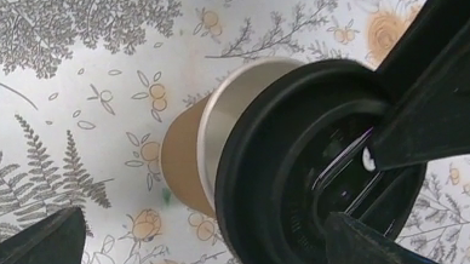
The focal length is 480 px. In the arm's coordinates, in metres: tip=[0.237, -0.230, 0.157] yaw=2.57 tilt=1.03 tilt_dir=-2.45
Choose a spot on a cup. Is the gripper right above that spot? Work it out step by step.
Cup: pixel (196, 137)
Where the gripper would land: (96, 214)
Error right in the image ≈ 0.024 m
Error up in the image ≈ 0.035 m
Image right, in the arm's axes = (cos(yaw), sin(yaw)) = (cos(2.57), sin(2.57)) = (-0.841, 0.541)
Image up, in the arm's axes = (-sin(yaw), cos(yaw)) = (-0.541, -0.841)
Move = error right × image right + error up × image up = 0.024 × (-0.841, 0.541) + 0.035 × (-0.541, -0.841) = (-0.039, -0.016) m
Target = tip + move = (0.237, -0.230) + (-0.039, -0.016) = (0.198, -0.246) m
Distance to move = √((-0.039)² + (-0.016)²) = 0.042 m
Lined up (within 0.02 m)? 0.042 ≥ 0.02, so no
